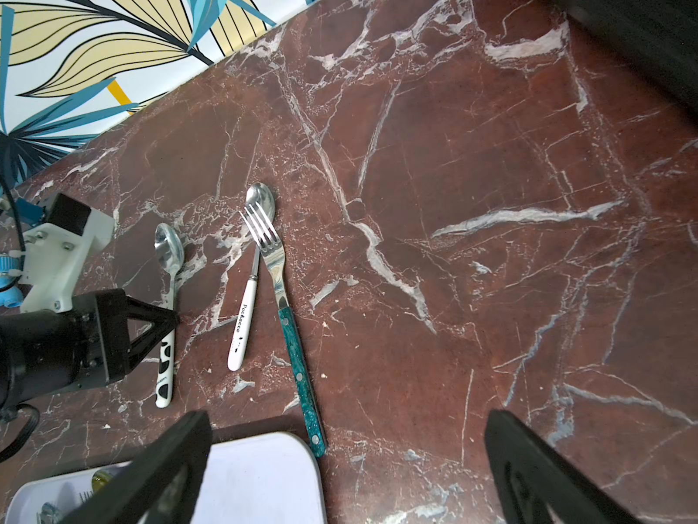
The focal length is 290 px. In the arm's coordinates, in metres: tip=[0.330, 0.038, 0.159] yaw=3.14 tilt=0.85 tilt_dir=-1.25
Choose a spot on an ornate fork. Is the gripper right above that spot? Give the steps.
Ornate fork: at (257, 221)
Spot straight below the gripper: (412, 390)
Error right in the image ≈ -0.145 m
Error up in the image ≈ 0.148 m
Image right, in the arm's axes = (cos(yaw), sin(yaw)) = (cos(3.14), sin(3.14)) = (-1.000, 0.002)
Image up, in the arm's axes = (-sin(yaw), cos(yaw)) = (-0.002, -1.000)
Move = error right × image right + error up × image up = -0.145 × (-1.000, 0.002) + 0.148 × (-0.002, -1.000) = (0.145, -0.148) m
Target = tip + move = (0.330, 0.038) + (0.145, -0.148) = (0.475, -0.110) m
Distance to move = √(0.145² + (-0.148)²) = 0.207 m
Lined up (within 0.02 m)? 0.207 ≥ 0.02, so no
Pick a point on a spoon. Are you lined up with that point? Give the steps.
Spoon: at (167, 243)
Spot straight below the gripper: (412, 390)
Error right in the image ≈ -0.257 m
Error up in the image ≈ 0.136 m
Image right, in the arm's axes = (cos(yaw), sin(yaw)) = (cos(3.14), sin(3.14)) = (-1.000, 0.002)
Image up, in the arm's axes = (-sin(yaw), cos(yaw)) = (-0.002, -1.000)
Move = error right × image right + error up × image up = -0.257 × (-1.000, 0.002) + 0.136 × (-0.002, -1.000) = (0.257, -0.137) m
Target = tip + move = (0.330, 0.038) + (0.257, -0.137) = (0.587, -0.099) m
Distance to move = √(0.257² + (-0.137)²) = 0.291 m
Lined up (within 0.02 m)? 0.291 ≥ 0.02, so no
